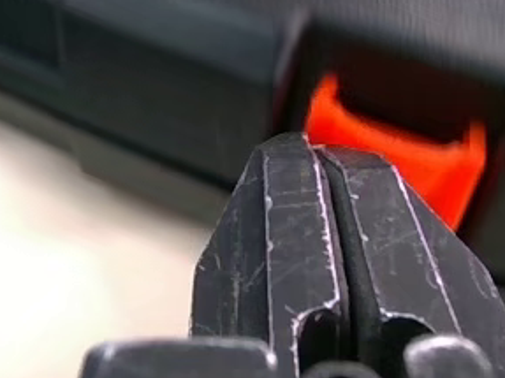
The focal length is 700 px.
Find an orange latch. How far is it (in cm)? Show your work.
Location: (442, 171)
Endpoints: (311, 98), (478, 182)
Size in the image = √((478 − 311)² + (182 − 98)²) = 187 px
Physical size ≈ 3.0 cm
Depth = focal length × physical size / size in the image = 700 × 3.0 / 187 = 11.2 cm
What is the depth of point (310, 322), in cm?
6.1
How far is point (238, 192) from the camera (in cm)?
8.2
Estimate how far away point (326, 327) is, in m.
0.061
